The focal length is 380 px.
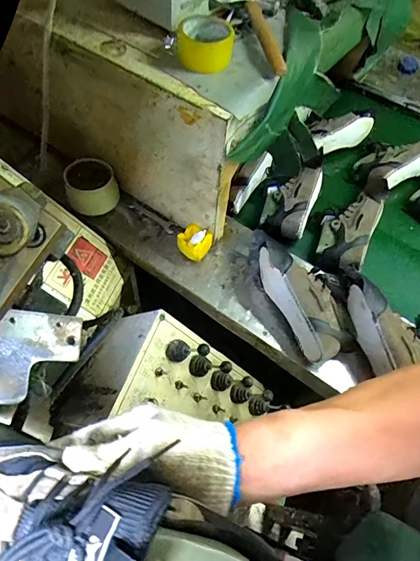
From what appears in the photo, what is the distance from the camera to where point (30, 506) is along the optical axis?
9.81 inches

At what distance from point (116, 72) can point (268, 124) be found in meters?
0.293

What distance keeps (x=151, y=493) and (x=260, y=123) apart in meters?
0.639

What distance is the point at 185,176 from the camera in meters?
0.764

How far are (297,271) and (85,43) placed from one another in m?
0.582

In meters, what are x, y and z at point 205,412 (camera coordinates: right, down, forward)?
(-0.008, 0.246, 0.715)

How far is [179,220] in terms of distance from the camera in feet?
2.987

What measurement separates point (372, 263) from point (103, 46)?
2.498 ft

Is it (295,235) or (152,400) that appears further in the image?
(295,235)

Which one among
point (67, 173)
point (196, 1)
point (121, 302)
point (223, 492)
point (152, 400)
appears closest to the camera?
point (223, 492)

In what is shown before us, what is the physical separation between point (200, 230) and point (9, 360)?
55.0 cm

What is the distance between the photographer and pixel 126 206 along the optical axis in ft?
3.111

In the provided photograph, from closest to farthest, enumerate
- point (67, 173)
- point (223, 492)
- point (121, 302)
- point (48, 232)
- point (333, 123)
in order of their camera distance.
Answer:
1. point (223, 492)
2. point (48, 232)
3. point (67, 173)
4. point (121, 302)
5. point (333, 123)

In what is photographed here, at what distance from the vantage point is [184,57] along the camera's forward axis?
654 millimetres

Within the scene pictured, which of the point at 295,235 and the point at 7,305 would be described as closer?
the point at 7,305

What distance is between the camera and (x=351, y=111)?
108.5 cm

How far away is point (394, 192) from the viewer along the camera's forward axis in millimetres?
1045

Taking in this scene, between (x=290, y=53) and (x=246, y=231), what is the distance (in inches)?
14.73

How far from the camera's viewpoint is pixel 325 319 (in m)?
0.740

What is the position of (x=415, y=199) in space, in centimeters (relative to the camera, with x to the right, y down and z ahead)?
(55.7, -21.9, 103.8)

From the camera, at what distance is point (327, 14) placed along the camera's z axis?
31.22 inches

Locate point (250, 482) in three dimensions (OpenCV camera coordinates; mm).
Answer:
(32, 160, 304)

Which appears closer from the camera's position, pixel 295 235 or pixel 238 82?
pixel 238 82
